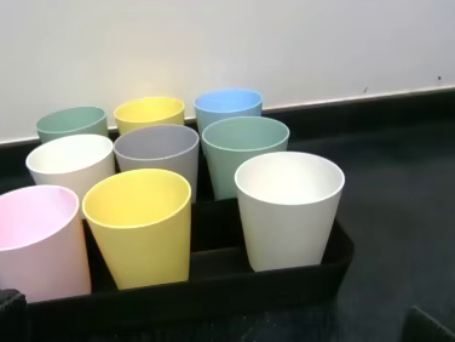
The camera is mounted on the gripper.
From the camera's view, which side of the pink cup seen at (23, 232) should I push, right or left, to slide it away from the yellow cup seen at (138, 201)? Right
To keep the yellow cup seen at (138, 201) in the shot while discarding one half, left or right, which half goes? Right
